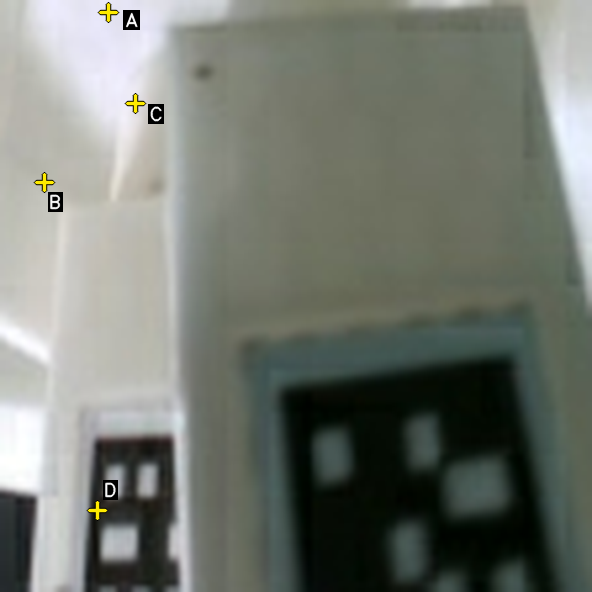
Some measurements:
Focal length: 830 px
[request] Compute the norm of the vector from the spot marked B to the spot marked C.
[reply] 2.5cm.
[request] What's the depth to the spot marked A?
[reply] 14.3cm.
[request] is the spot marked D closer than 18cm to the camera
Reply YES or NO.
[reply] YES.
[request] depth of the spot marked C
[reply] 14.9cm.
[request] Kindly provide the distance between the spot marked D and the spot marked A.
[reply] 4.9cm.
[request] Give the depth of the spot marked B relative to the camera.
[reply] 16.2cm.
